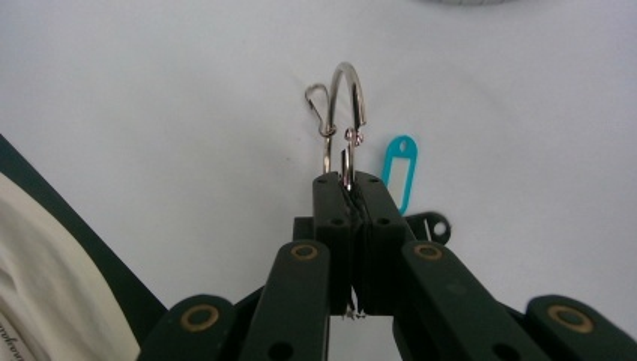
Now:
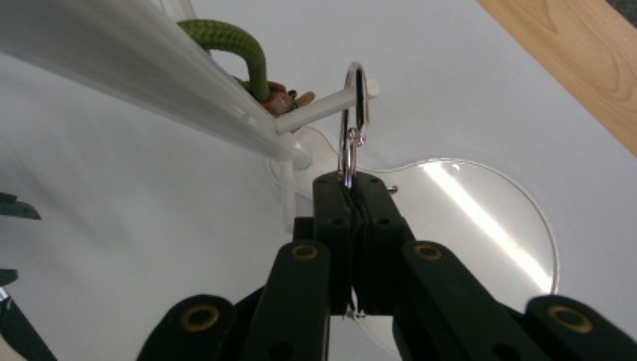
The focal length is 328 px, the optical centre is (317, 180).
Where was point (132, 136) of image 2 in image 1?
out of view
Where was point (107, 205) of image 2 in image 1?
out of view
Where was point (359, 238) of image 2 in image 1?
on the gripper
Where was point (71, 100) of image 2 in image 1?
out of view
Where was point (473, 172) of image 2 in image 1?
out of view
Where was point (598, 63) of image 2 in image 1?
out of view
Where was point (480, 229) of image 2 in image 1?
out of view
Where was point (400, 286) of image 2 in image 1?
on the gripper
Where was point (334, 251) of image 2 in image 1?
on the gripper
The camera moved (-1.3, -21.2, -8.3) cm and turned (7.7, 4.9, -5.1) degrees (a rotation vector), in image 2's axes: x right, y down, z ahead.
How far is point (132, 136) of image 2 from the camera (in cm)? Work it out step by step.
Same point in image 1: out of view, so can't triangulate
Depth by eye ≈ 30.6 cm
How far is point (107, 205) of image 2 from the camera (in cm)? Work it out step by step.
Same point in image 1: out of view, so can't triangulate
Depth by eye ≈ 30.8 cm
